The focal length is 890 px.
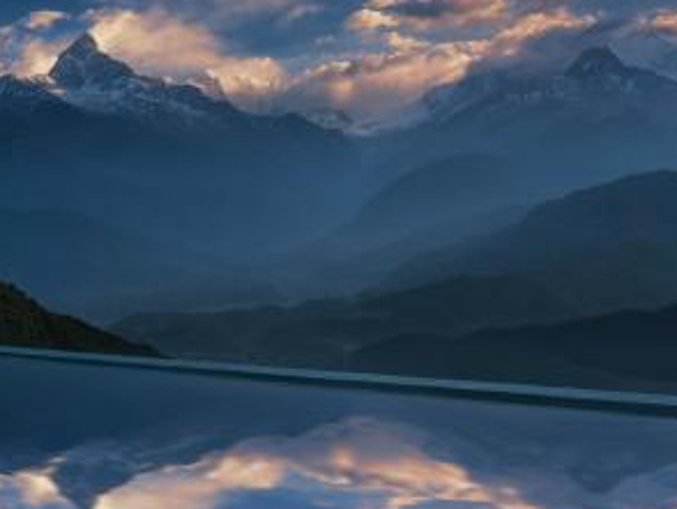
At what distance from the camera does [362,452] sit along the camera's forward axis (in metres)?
5.75

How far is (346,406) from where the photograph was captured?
23.7 feet

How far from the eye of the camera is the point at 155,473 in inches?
200

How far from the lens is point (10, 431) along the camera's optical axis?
6.04m

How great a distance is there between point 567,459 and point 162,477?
2.44 meters

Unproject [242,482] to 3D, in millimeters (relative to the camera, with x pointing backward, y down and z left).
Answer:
(-4953, 1264, 540)

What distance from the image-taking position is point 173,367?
8.66m

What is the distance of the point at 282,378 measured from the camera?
323 inches

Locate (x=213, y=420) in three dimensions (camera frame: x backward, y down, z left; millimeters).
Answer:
(-6596, 1232, 942)

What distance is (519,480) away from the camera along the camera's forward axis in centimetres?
516

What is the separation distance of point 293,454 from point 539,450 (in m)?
1.56

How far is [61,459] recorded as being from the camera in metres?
5.30

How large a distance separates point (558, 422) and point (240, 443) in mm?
2356

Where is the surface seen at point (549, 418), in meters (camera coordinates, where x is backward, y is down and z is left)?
(-6.89, 1.20, -1.52)

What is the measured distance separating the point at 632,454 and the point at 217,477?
258 cm

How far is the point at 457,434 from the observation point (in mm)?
6312
